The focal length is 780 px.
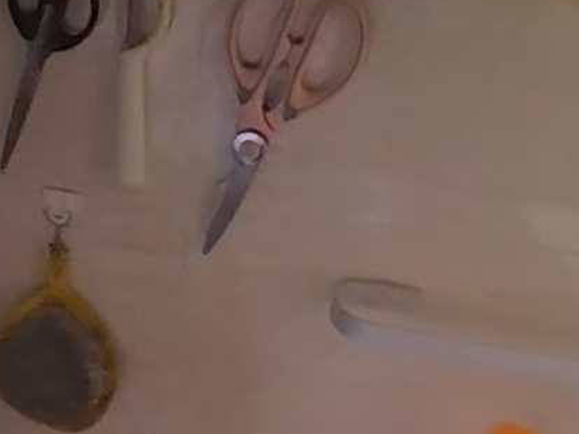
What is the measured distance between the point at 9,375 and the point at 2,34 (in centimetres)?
27.0

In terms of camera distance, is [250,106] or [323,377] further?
[323,377]

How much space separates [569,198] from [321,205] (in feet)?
0.572

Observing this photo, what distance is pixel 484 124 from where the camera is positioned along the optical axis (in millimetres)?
555

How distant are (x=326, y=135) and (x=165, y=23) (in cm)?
13.1

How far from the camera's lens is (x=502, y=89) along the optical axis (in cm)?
54.2

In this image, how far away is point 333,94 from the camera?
0.516 m

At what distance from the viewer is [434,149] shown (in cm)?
55.7

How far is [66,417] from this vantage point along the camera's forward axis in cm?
61.2

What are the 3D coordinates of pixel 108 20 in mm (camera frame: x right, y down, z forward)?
(-120, -132, 508)

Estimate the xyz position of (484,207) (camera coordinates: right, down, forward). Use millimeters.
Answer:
(136, -8, 585)

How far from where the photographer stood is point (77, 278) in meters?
0.587

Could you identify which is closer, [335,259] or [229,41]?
[229,41]

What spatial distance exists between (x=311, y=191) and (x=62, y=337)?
8.42 inches

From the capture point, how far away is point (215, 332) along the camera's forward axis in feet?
2.009

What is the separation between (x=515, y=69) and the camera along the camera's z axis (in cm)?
53.6

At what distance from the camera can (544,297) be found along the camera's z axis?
0.612m

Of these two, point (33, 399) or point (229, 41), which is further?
point (33, 399)

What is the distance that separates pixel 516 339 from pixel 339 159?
19.4 cm

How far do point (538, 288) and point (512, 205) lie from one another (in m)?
0.069

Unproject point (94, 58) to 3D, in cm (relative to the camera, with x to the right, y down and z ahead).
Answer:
(-13.1, -10.7, 51.2)
